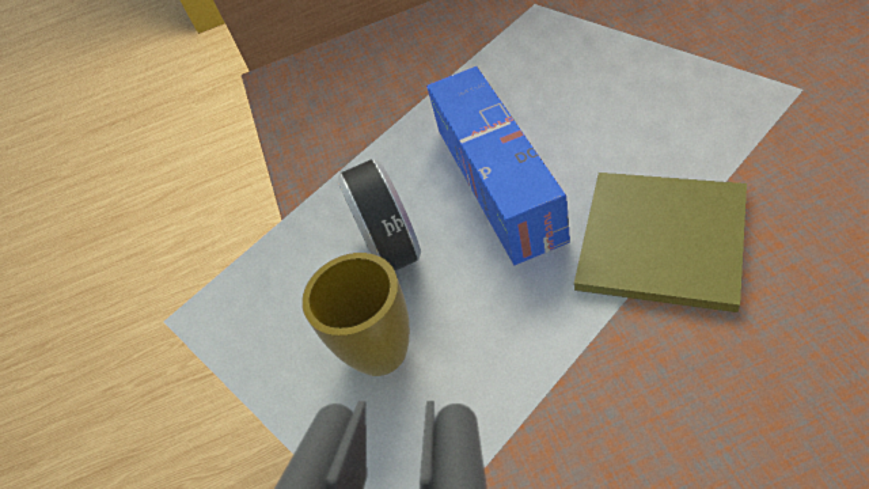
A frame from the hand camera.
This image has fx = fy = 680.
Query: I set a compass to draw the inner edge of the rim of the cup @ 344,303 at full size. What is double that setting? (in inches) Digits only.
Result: 2
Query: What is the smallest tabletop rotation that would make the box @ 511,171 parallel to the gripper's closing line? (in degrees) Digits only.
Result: 70
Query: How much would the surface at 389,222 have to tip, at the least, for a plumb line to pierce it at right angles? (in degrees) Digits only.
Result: 52
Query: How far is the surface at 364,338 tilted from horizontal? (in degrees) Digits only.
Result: 89
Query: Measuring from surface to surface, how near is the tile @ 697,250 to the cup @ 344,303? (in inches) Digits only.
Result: 5
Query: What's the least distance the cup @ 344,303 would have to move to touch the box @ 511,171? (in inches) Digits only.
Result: 3
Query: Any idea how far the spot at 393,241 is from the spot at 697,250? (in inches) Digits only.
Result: 8
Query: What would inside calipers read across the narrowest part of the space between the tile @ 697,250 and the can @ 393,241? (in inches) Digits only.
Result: 5
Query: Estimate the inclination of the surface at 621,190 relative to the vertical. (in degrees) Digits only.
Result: 90
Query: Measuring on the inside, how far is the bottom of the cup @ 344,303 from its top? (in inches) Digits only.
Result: 3
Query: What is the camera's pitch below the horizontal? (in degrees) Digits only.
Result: 50
